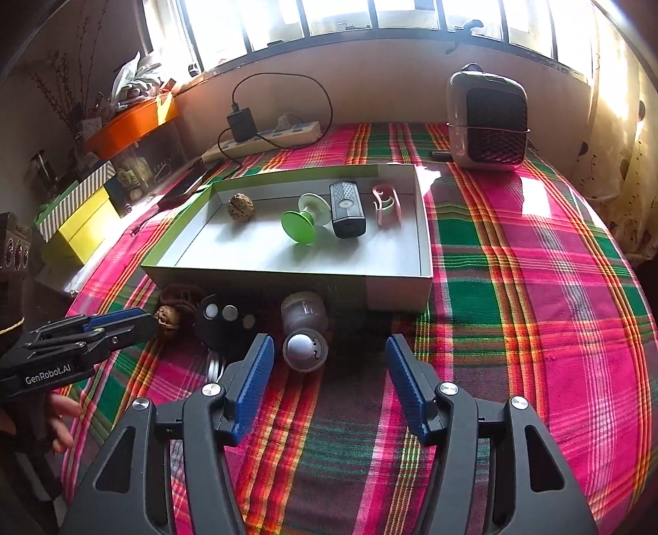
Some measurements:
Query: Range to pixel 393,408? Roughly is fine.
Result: 12 centimetres
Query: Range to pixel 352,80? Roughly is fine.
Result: 40 centimetres
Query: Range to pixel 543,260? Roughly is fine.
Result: 16 centimetres
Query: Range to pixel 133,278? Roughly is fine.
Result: 25 centimetres
